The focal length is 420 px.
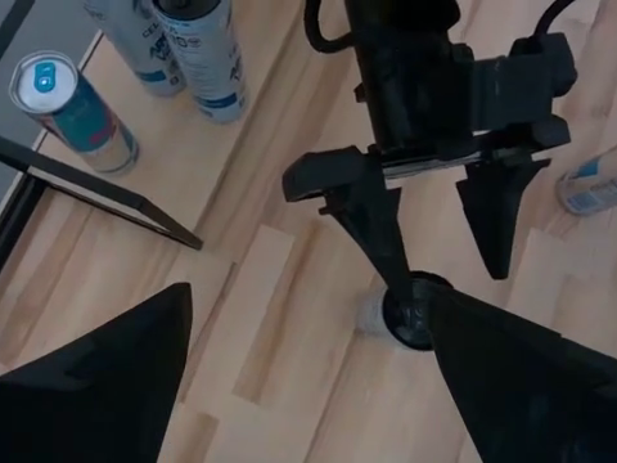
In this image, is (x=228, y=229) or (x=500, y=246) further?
(x=228, y=229)

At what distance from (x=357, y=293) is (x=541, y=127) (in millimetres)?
241

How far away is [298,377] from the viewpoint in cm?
42.4

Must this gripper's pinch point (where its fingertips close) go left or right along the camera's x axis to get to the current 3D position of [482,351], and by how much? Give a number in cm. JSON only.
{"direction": "right", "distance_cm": 3.2}

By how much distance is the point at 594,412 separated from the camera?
2.42 inches

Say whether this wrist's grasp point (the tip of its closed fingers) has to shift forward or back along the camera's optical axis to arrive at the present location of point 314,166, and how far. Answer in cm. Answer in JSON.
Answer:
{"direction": "forward", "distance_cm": 10.9}

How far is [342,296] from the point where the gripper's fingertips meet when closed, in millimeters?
339

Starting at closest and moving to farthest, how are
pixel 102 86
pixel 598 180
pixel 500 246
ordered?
pixel 500 246 → pixel 598 180 → pixel 102 86

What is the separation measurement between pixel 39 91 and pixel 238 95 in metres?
0.17

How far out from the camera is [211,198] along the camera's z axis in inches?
16.69

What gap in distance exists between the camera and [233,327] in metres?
0.43

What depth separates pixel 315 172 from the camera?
8.59 inches

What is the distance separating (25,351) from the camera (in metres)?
0.42

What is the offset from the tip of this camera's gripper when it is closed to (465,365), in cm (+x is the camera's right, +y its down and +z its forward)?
(3.1, 0.9, -1.9)

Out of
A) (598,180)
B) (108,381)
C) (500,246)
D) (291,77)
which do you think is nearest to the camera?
(108,381)

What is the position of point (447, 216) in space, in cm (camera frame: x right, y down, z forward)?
(15.2, -1.6, 46.6)

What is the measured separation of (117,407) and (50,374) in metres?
0.01

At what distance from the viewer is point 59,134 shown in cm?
32.5

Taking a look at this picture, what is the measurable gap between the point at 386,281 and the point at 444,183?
0.842 feet

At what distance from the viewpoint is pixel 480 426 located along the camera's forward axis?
87mm

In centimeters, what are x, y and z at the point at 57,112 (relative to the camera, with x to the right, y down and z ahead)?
(-18.6, -8.8, 29.6)

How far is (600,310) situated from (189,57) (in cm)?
47.1

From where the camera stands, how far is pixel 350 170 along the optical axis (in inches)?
8.76

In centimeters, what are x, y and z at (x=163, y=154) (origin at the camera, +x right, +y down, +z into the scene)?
(-15.1, -8.0, 42.4)

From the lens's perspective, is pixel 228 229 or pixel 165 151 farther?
pixel 228 229

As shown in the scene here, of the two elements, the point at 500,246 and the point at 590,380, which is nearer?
the point at 590,380
